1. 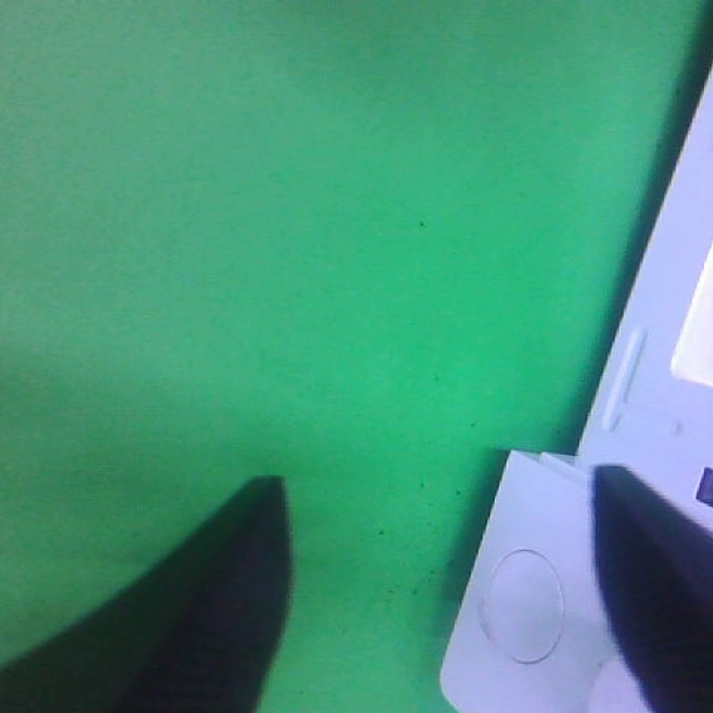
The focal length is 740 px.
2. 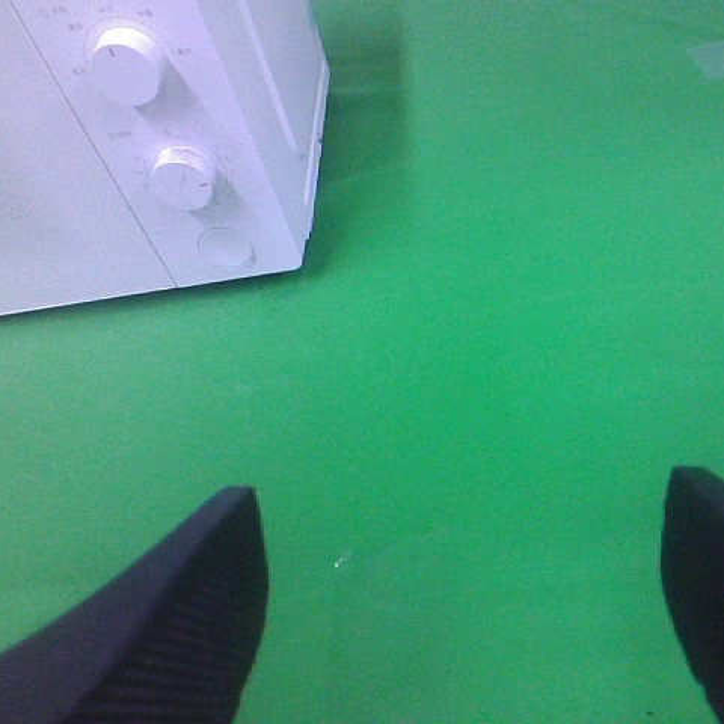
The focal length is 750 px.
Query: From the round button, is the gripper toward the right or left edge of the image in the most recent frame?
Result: Right
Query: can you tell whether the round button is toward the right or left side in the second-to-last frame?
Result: Right
